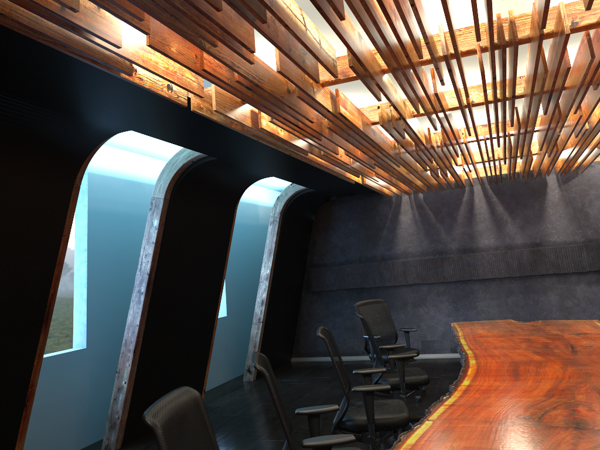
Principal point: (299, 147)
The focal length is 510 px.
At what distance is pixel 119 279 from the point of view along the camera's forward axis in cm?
669

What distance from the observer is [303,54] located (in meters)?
3.19

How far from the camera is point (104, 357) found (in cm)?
624

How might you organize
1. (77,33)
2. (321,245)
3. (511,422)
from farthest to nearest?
(321,245) → (511,422) → (77,33)

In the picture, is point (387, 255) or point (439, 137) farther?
point (387, 255)

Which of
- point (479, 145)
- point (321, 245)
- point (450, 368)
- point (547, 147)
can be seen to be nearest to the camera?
point (479, 145)

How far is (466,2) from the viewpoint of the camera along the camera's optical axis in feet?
12.7

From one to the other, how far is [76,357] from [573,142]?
6.50m

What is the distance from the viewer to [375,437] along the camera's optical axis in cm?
408

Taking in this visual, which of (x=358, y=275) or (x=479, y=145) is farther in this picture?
(x=358, y=275)

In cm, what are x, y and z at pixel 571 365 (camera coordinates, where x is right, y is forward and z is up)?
(210, 398, -169)

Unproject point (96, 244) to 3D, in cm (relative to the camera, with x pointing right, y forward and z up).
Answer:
(-254, 642, -121)

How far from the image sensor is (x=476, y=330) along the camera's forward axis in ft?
20.7

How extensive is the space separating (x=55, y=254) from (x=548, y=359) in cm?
430

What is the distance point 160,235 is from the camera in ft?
19.4

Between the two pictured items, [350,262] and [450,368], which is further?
[350,262]

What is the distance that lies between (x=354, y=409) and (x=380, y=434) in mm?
269

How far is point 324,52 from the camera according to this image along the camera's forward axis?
3144mm

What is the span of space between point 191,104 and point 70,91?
2.69 feet

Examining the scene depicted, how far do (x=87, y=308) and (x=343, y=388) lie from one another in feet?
11.7

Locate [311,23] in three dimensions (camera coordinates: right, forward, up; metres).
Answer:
(0.07, 2.99, 0.72)

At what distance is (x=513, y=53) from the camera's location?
3228mm

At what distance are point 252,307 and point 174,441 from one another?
8122mm
